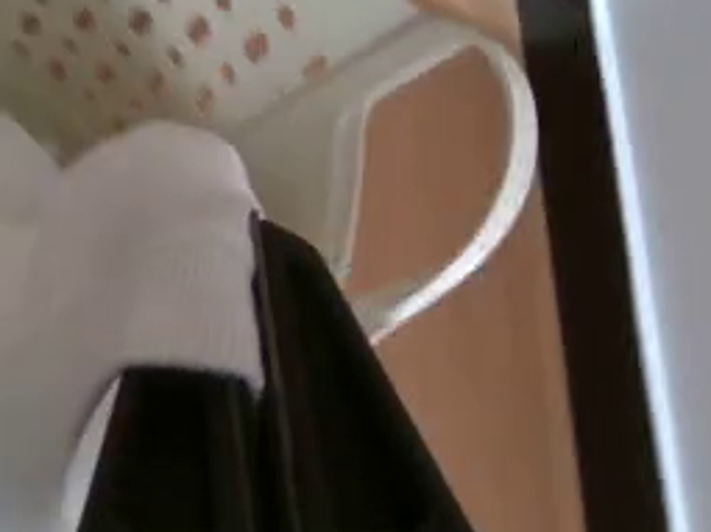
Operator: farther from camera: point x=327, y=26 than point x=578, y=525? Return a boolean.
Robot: False
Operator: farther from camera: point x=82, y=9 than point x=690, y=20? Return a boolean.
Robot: False
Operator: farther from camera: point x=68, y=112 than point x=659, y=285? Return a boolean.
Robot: False
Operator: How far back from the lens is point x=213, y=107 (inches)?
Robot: 23.5 inches
